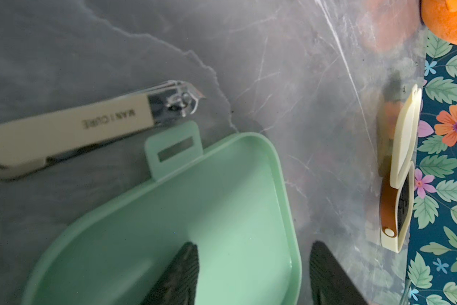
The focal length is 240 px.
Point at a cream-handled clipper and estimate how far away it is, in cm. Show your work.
Position in the image: (27, 144)
Opposite edges: (80, 106), (94, 148)
Size in the image = sqrt((94 - 80)^2 + (148 - 106)^2) = 44 px
True size ≈ 1.2 cm
Distance = focal length * true size / size in the image = 240 * 1.2 / 44 = 6.5 cm
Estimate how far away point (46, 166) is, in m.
0.066
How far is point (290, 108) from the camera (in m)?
0.150
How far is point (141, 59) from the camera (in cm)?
8.3
